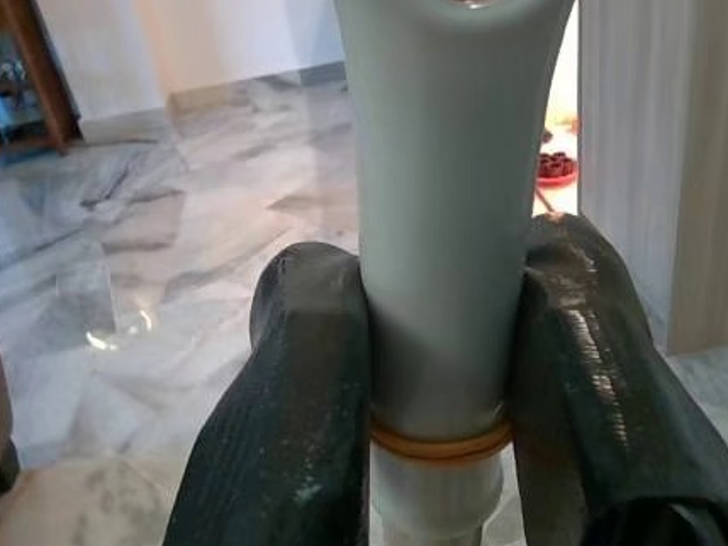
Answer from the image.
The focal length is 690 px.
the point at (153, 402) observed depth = 1.30 meters.
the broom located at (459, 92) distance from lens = 0.06 meters.
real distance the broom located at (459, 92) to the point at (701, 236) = 1.11 meters.
